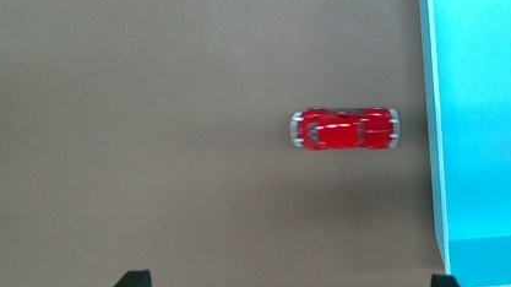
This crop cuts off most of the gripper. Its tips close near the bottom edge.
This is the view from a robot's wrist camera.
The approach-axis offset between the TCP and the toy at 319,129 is 35.3 centimeters.
